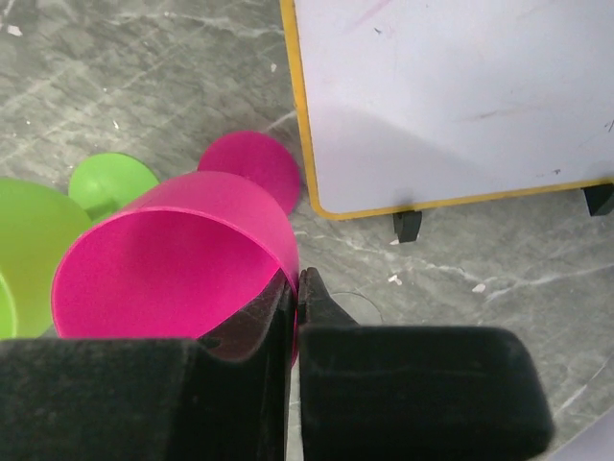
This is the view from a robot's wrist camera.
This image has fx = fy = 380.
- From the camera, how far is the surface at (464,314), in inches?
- 12.8 inches
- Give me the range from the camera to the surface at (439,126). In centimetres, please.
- 21.4 centimetres
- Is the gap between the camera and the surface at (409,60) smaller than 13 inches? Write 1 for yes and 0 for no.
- 1
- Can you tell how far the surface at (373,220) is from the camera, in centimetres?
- 29.8 centimetres
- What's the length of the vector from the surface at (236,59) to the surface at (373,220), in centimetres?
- 15.5 centimetres
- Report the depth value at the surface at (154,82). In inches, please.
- 10.4 inches
